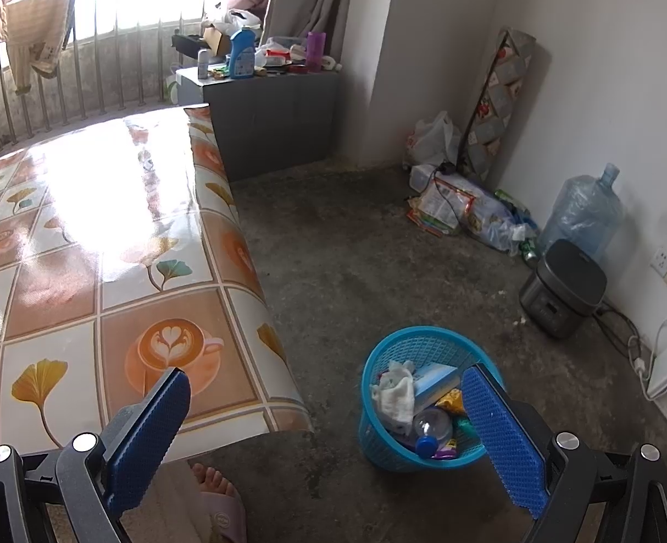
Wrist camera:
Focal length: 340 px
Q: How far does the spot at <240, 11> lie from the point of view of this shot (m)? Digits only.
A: 1.163
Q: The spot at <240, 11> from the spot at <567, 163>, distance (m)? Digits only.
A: 1.565
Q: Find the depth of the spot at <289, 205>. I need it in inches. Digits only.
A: 45.3
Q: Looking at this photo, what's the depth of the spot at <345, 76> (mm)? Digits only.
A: 1291
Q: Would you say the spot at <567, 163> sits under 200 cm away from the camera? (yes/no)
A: yes
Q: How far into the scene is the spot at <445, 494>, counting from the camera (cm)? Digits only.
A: 54.3
